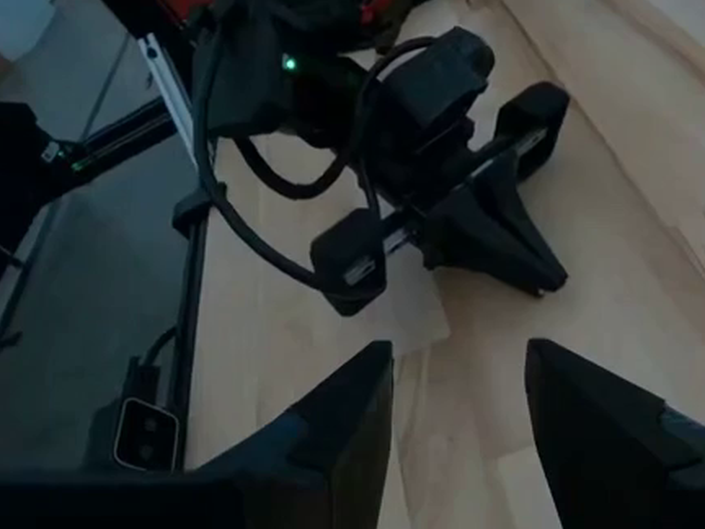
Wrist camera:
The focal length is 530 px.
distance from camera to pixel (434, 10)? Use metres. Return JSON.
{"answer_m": 0.55}
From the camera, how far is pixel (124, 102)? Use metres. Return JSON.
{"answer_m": 3.13}
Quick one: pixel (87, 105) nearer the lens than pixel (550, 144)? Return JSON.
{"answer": false}
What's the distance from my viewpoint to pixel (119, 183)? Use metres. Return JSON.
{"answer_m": 2.72}
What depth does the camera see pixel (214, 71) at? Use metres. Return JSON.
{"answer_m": 0.28}
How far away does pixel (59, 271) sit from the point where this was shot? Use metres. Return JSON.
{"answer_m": 2.48}
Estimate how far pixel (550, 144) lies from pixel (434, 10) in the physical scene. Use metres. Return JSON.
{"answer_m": 0.28}
